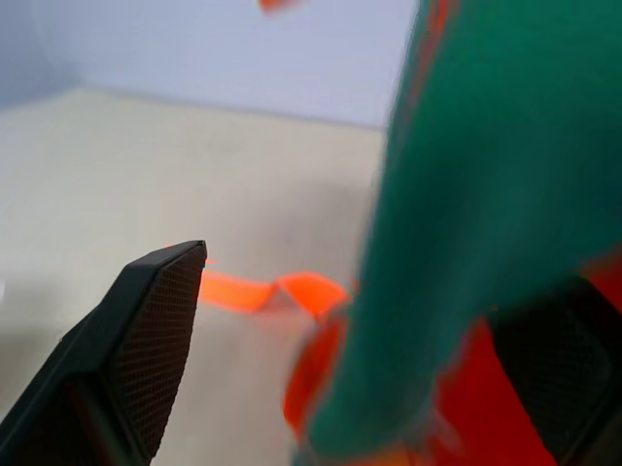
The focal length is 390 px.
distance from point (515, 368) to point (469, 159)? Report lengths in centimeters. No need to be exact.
5 cm
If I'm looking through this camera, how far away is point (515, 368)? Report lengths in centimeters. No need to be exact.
8 cm
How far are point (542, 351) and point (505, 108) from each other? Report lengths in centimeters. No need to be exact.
5 cm
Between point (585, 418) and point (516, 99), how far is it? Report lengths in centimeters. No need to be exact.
5 cm
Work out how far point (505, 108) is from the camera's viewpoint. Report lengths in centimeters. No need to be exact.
6 cm
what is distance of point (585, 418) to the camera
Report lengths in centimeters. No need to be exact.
6 cm
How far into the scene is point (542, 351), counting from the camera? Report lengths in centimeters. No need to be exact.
7 cm
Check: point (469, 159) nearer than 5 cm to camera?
No
